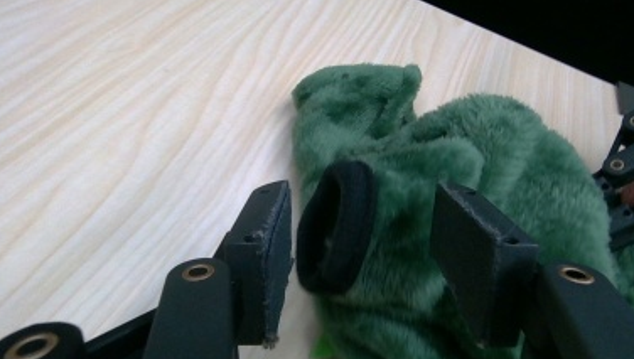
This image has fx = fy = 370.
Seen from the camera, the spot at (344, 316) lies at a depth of 0.120 meters.
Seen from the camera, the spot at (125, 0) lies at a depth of 0.258 meters.
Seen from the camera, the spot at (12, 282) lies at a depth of 0.145 meters.
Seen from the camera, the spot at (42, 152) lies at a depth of 0.180 meters.
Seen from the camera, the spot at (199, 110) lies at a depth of 0.212 meters.
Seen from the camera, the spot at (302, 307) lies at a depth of 0.157 meters.
